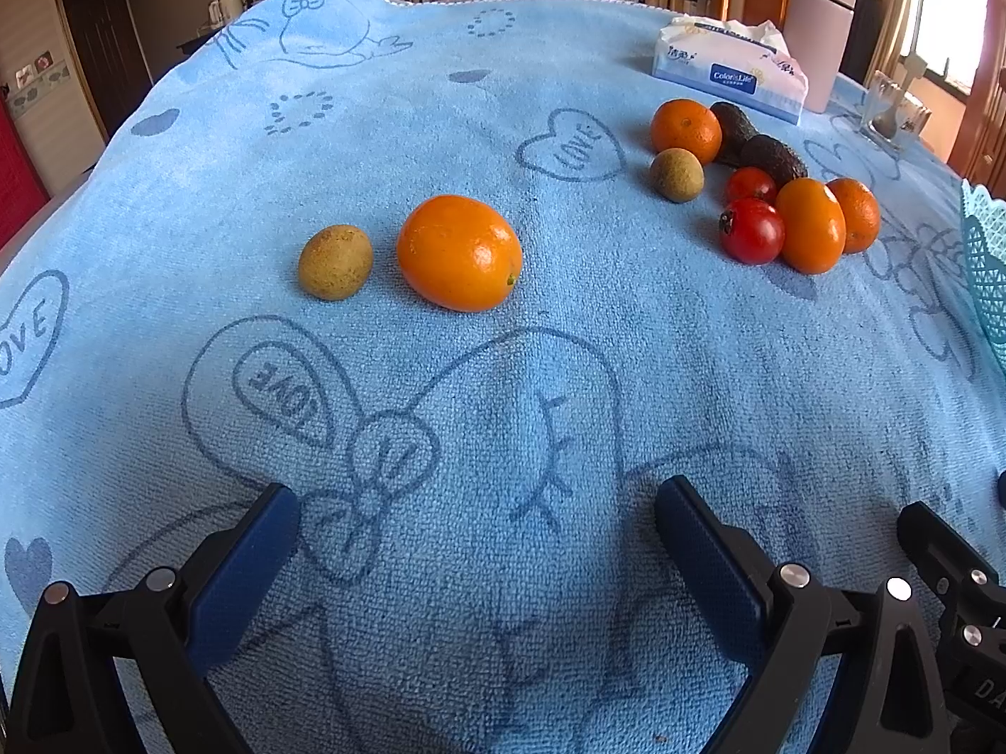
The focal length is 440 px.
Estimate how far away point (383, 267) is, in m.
0.160
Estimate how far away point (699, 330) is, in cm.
13.5
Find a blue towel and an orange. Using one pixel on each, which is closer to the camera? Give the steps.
Blue towel: pixel (482, 592), depth ≈ 9.2 cm
Orange: pixel (458, 252), depth ≈ 12.7 cm
Compare the depths: 9.2 < 12.7
Closer to the camera: blue towel
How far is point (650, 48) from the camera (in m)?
0.315
